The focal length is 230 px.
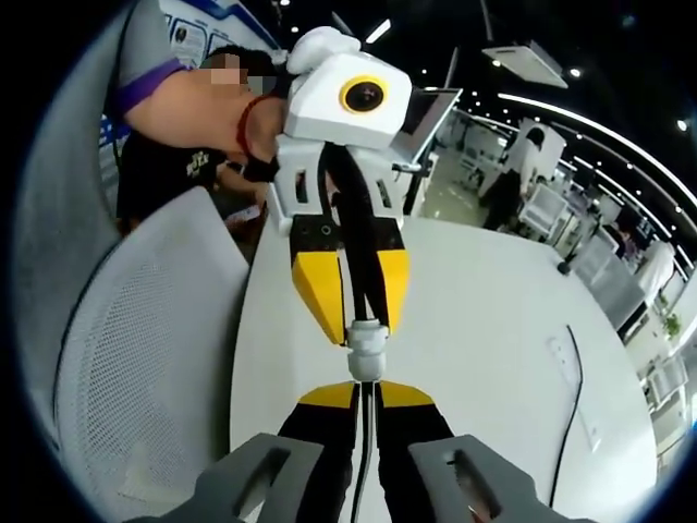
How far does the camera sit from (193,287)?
0.801 feet

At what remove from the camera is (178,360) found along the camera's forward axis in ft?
0.616

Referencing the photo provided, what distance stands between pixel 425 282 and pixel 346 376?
242mm

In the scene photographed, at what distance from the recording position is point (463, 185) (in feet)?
13.286

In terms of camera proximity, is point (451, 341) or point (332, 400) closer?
point (332, 400)

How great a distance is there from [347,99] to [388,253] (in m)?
0.095

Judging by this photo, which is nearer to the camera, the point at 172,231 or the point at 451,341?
the point at 172,231

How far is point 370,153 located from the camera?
0.514 ft

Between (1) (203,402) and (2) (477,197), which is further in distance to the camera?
(2) (477,197)

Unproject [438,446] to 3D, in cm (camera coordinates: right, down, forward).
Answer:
(2.5, 5.4, 5.4)

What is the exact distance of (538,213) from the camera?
2.022 m

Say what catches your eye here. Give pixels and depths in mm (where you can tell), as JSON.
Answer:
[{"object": "gland", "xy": [366, 345], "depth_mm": 108}, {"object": "cable", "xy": [367, 446]}]

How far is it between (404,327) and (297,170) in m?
0.278

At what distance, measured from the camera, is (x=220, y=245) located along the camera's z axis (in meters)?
0.309

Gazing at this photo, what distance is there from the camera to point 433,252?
1.702 ft

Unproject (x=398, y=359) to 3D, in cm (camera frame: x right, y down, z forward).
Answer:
(5.5, 12.0, 29.6)

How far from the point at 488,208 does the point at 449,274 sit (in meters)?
3.497

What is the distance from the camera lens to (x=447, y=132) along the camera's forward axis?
4450 millimetres
